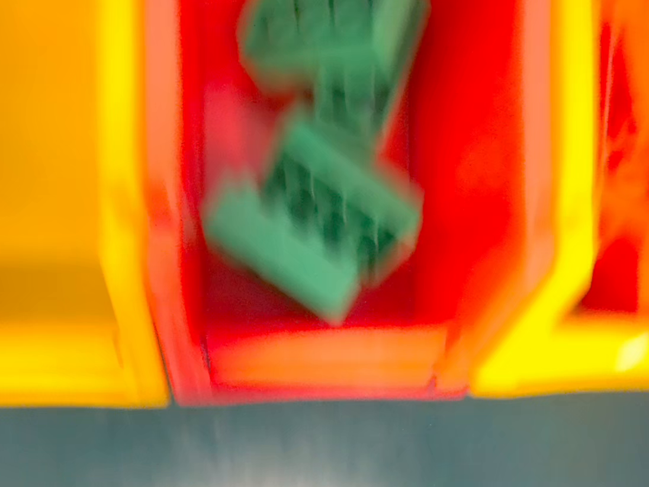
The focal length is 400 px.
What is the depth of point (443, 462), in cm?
19.8
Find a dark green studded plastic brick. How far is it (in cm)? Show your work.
Pixel: (333, 16)
Edge pixels: (241, 50), (413, 8)
Apparent size = sqrt((413 - 241)^2 + (50 - 8)^2) = 177 px
True size ≈ 7.0 cm
Depth = focal length * true size / apparent size = 400 * 7.0 / 177 = 15.8 cm
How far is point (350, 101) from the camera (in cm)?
16.1
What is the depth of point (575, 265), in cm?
11.6
